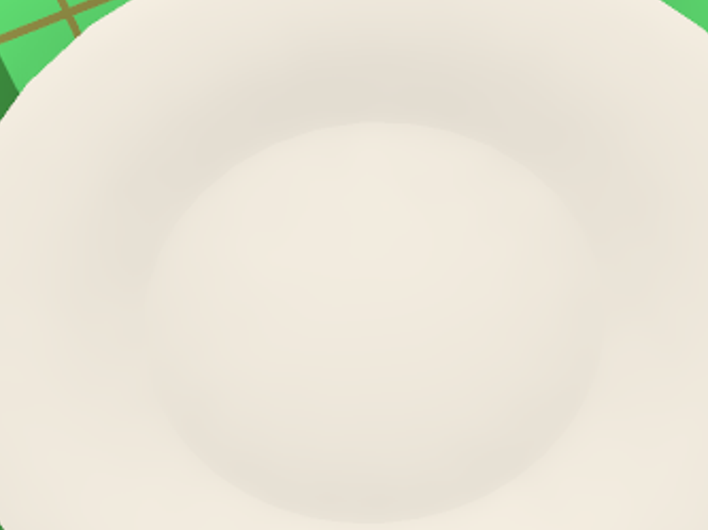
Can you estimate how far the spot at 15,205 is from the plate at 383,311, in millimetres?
74 millimetres.
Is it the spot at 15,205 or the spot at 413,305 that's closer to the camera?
The spot at 15,205.
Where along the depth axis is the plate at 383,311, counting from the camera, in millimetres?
212 millimetres.
